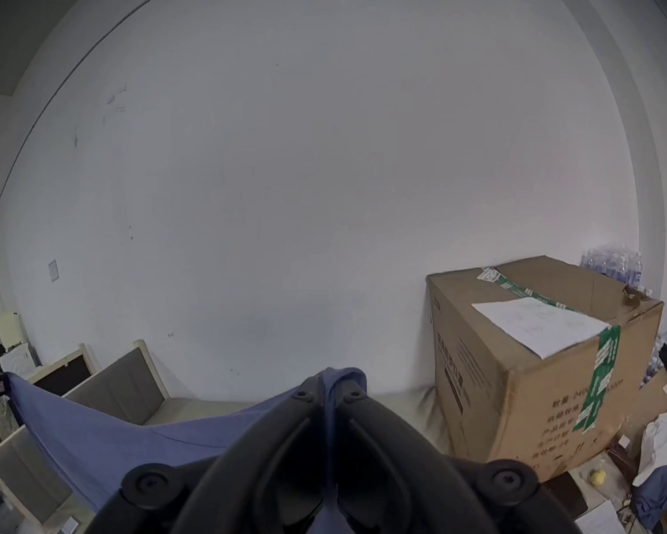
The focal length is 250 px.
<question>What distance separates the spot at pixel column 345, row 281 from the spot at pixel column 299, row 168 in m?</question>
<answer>0.469</answer>
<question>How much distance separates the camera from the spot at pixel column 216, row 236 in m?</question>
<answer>0.988</answer>
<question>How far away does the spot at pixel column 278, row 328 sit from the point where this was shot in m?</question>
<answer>1.034</answer>
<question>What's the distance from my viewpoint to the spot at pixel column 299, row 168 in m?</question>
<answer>0.901</answer>
